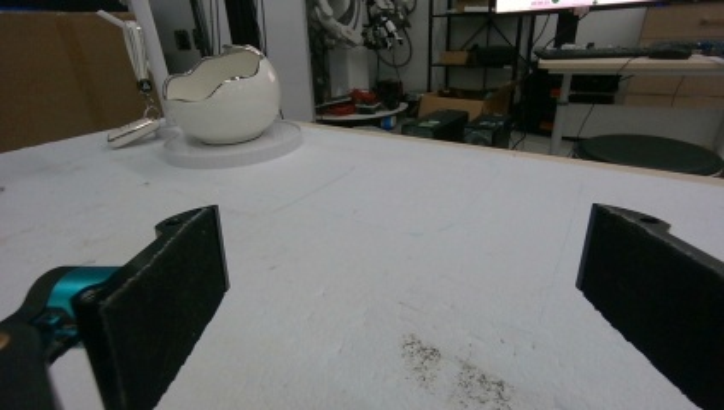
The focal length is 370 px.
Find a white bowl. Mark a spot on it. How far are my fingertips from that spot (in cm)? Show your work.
Where the fingertips would meet: pixel (390, 226), depth: about 11.2 cm
White bowl: pixel (222, 98), depth: about 38.8 cm
Forward = object depth - fingertip depth = 38.8 - 11.2 = 27.6 cm
Right of the fingertips: about -15.4 cm
Down from the fingertips: about -11.8 cm
Distance = sqrt(forward^2 + right^2 + down^2) = sqrt(27.6^2 + (-15.4)^2 + (-11.8)^2) = 33.7 cm
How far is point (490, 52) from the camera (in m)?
2.61
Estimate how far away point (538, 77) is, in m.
2.45
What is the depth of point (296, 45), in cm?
219.0
